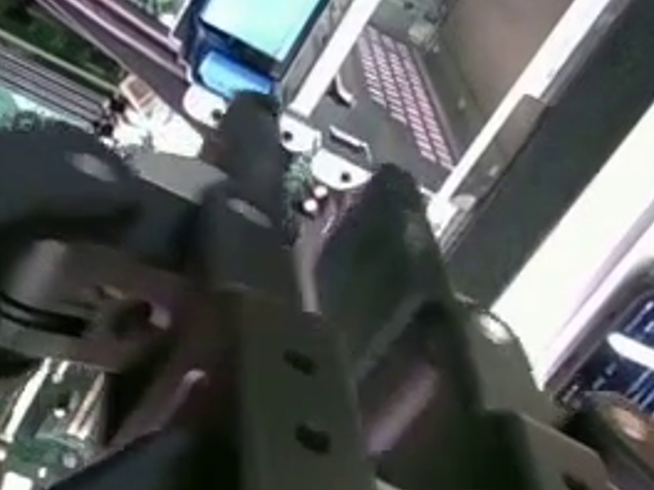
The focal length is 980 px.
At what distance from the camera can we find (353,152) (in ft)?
0.81

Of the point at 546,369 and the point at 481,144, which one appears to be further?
the point at 546,369

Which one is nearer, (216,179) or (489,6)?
(216,179)

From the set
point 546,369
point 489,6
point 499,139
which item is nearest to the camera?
point 499,139

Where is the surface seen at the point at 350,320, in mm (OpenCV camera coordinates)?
(3, 10, 136)

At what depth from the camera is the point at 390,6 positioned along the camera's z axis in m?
0.38

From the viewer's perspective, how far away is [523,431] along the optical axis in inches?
3.97

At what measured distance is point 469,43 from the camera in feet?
1.14

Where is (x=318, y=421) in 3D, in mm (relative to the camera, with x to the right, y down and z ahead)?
(-1, 15, 84)

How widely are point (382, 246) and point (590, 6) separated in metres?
0.11

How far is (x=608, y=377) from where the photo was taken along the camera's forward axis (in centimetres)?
46.4

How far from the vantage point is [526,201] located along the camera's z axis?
23.4cm

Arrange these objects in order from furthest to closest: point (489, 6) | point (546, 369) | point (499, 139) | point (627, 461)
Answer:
1. point (546, 369)
2. point (489, 6)
3. point (499, 139)
4. point (627, 461)

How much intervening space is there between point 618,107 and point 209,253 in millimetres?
144

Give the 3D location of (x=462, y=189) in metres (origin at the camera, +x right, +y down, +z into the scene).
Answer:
(0.032, -0.013, 0.237)

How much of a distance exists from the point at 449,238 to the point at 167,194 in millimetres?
136

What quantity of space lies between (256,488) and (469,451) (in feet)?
0.12

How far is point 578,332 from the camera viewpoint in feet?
1.52

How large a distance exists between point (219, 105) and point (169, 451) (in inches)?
6.25

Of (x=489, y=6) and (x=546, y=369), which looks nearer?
(x=489, y=6)

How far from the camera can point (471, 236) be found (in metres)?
0.24

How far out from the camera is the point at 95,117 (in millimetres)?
372
